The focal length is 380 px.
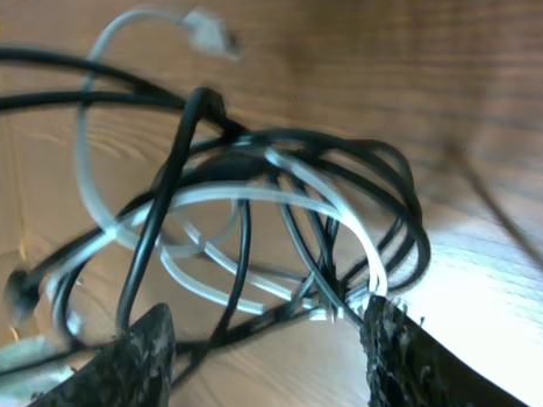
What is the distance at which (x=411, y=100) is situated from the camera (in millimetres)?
213

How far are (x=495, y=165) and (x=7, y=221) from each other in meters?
0.887

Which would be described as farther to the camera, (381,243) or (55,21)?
(55,21)

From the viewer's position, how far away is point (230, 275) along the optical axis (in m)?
0.344

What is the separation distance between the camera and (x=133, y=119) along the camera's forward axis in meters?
0.411

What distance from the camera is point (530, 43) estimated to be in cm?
17.4

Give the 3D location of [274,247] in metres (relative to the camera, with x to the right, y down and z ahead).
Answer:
(0.003, 0.035, 0.302)

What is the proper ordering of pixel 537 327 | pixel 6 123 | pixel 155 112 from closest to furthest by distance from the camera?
pixel 537 327 → pixel 155 112 → pixel 6 123

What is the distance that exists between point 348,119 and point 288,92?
51mm

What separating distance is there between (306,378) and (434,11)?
0.269m

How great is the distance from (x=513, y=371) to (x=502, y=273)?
0.053 metres

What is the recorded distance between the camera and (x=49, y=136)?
0.591m

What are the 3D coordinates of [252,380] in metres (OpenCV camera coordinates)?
(-0.017, 0.164, 0.350)

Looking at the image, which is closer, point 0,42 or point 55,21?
point 55,21

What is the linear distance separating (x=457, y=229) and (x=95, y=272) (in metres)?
0.511

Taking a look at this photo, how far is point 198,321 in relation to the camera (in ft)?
1.291

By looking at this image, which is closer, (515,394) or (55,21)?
(515,394)

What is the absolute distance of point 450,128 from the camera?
202mm

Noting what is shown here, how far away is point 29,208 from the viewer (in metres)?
0.729

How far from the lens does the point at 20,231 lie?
2.598 feet

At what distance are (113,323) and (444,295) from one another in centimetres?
47.9

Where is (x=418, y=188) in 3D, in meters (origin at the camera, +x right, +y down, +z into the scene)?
(0.084, -0.008, 0.219)

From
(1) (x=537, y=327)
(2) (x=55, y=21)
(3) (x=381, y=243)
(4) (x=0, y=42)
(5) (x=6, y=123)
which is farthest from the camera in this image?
(5) (x=6, y=123)
